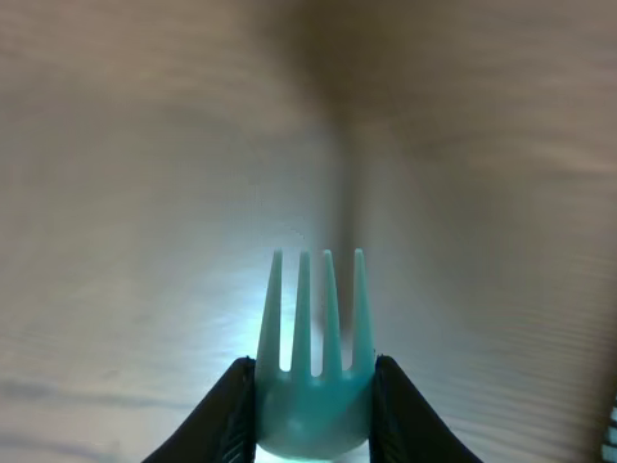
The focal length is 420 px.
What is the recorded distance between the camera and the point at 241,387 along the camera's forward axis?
0.259 feet

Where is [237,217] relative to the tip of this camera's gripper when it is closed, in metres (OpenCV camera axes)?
(-0.040, -0.042, 0.147)

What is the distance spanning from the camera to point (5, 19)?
0.738ft

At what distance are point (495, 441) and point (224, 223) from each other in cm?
22.0

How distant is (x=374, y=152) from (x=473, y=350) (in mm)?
134

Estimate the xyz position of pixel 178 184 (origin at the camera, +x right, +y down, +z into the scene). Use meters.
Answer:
(-0.075, -0.027, 0.239)

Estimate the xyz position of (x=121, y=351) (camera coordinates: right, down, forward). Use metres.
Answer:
(-0.118, 0.075, 0.260)

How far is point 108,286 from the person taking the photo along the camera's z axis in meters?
0.252

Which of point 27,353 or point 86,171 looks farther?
point 27,353

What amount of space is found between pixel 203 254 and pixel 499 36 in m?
0.201

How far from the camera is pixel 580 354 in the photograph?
0.825 ft

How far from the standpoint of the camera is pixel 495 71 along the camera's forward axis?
0.222m

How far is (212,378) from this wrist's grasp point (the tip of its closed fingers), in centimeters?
18.7

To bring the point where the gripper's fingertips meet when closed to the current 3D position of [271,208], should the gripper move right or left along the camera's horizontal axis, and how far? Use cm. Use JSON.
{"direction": "left", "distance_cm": 2.0}

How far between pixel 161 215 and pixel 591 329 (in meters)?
0.265

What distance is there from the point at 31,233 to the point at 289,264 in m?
0.156

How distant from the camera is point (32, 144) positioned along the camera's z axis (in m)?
0.237

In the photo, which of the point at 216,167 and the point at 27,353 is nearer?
the point at 216,167

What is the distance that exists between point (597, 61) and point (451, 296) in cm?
14.8

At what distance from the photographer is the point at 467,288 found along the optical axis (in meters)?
0.245

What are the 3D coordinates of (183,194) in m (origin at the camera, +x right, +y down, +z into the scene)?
(-0.072, -0.021, 0.240)

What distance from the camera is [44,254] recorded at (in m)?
0.250

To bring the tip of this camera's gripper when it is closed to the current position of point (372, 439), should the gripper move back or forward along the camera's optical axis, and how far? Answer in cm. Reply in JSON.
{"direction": "back", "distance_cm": 3.3}

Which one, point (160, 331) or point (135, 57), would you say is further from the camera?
point (160, 331)

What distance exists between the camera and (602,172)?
0.230 metres
